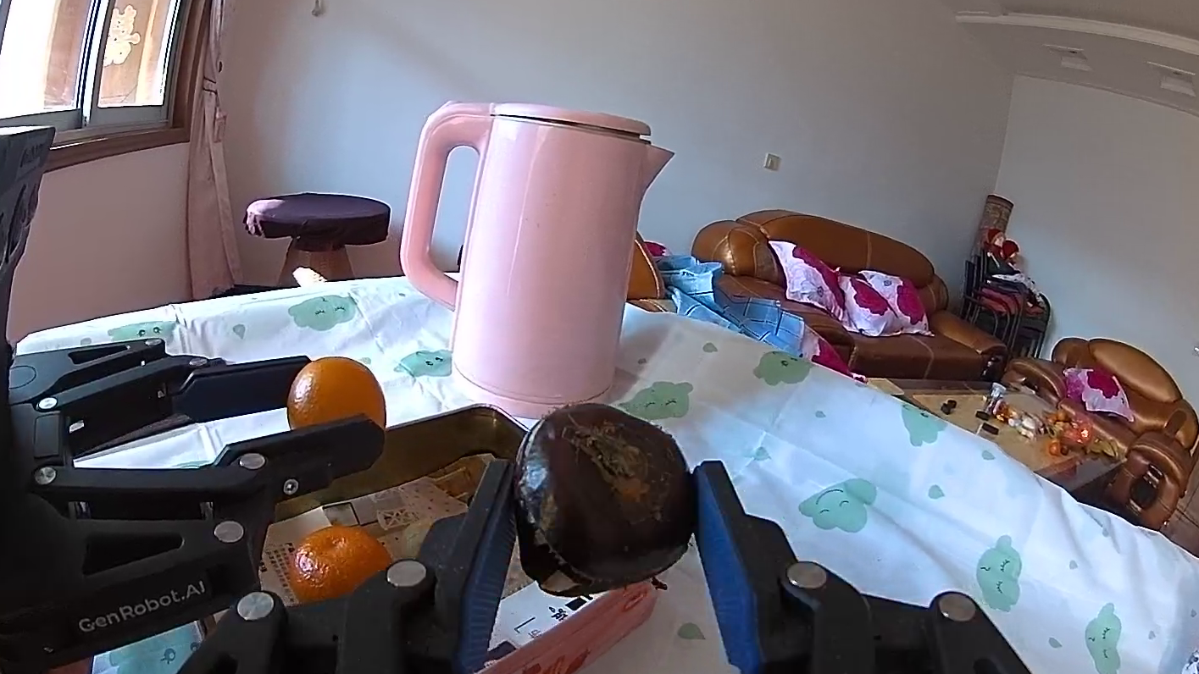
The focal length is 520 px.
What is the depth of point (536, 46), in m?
2.169
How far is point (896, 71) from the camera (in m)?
2.778
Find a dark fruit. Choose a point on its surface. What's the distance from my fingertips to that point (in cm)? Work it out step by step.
Where the fingertips would meet: pixel (606, 483), depth ≈ 12.9 cm
Dark fruit: pixel (602, 510), depth ≈ 10.0 cm
Ahead = object depth − fingertip depth = 10.0 − 12.9 = -2.9 cm
Right of the fingertips ≈ -0.1 cm
Down from the fingertips ≈ -0.3 cm
Total distance = √(ahead² + right² + down²) = √((-2.9)² + (-0.1)² + (-0.3)²) = 2.9 cm
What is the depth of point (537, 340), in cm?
37.7
